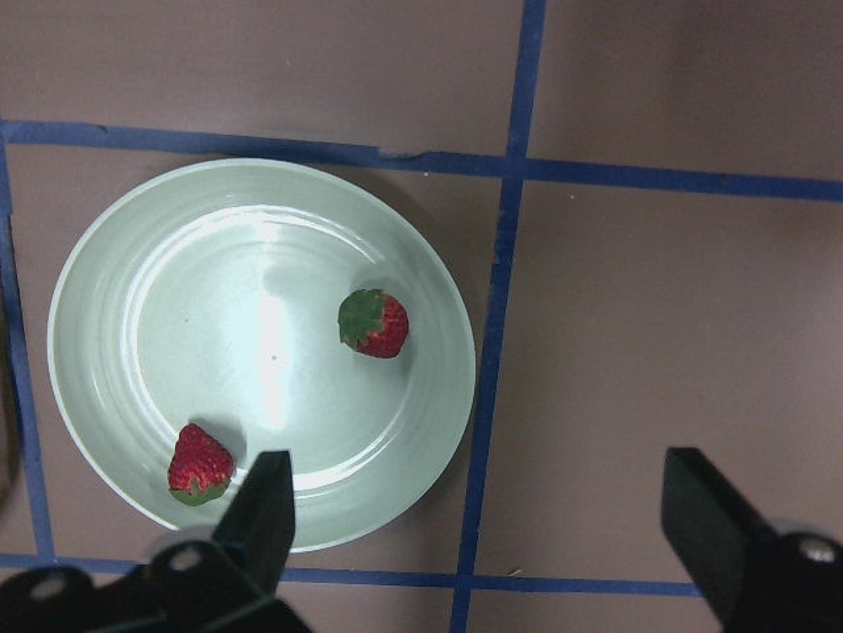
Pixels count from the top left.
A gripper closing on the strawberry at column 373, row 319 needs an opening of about 33 mm.
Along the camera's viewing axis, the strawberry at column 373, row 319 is 275 mm out.
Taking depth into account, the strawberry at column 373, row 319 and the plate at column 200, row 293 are 88 mm apart.
